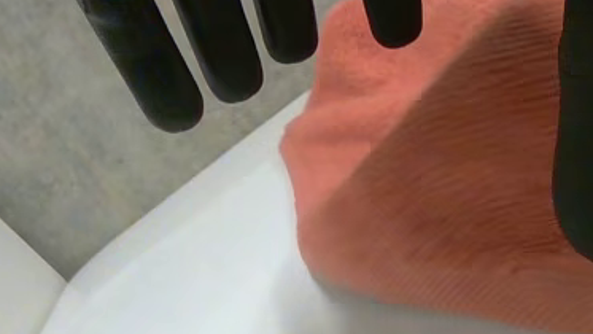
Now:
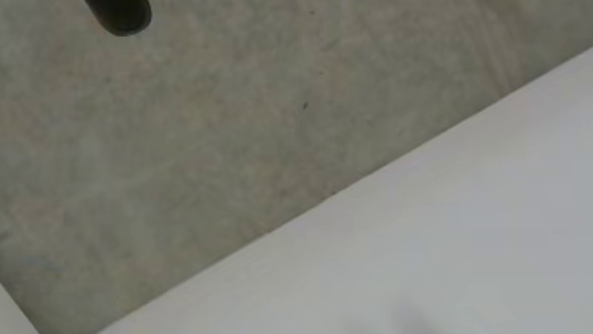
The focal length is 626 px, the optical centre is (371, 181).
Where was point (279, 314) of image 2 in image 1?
[287, 184]
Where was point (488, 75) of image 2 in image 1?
out of view
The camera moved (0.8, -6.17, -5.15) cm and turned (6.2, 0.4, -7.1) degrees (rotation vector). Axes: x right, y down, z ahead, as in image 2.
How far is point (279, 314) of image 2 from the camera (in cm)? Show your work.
Match in image 1: (287, 184)
Lens distortion: small
Corrected for the turn = (287, 184) rotated by (-6.2, -0.4, 7.1) degrees = (278, 241)
Parallax in y = 241 - 314 = -73 px
Pixels from centre = 241 - 181 = 60 px
Depth = (focal length * move down - pixels from centre * move ahead) / parallax = (626 * (-6.17) - 60 * (-5.15)) / (-73) = (-3862.42 - (-309)) / (-73) = -3553.42 / (-73) = 48.7 cm
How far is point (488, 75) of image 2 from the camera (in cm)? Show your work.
Match in image 1: out of view, so can't triangulate
Estimated depth ≈ 70.1 cm
